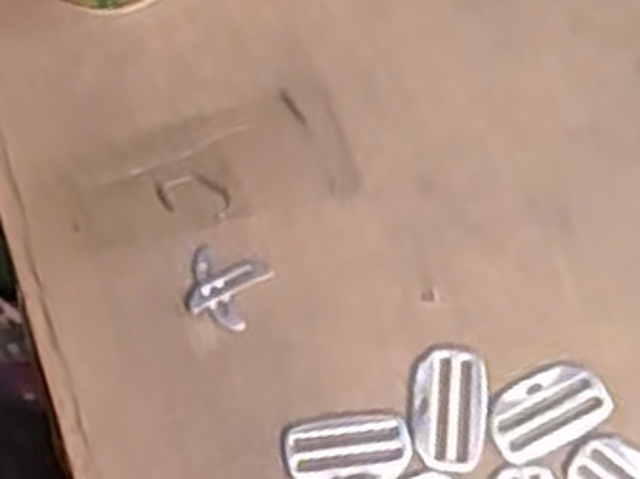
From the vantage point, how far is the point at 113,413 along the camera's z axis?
0.472 m

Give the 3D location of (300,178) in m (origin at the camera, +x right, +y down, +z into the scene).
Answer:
(-0.008, -0.024, 0.511)

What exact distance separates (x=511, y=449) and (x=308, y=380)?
0.078m

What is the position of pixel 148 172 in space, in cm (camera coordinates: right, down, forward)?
(-6.9, -2.7, 50.6)

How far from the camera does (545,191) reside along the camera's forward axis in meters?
0.512

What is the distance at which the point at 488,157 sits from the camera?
516mm

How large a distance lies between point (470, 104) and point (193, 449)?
178 millimetres

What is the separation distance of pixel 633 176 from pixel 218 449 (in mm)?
195

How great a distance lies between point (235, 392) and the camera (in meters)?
0.479

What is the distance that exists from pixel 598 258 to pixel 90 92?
21.2 centimetres

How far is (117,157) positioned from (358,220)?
0.325ft

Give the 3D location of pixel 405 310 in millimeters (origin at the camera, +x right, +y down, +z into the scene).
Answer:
(32, 27, 493)

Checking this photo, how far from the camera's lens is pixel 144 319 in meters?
0.486

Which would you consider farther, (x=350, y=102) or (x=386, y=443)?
(x=350, y=102)

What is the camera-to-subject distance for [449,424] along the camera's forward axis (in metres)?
0.479

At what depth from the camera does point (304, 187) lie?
1.673 ft

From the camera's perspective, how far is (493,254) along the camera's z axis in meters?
0.502

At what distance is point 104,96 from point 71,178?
0.039 m

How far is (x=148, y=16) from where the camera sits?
0.531 metres
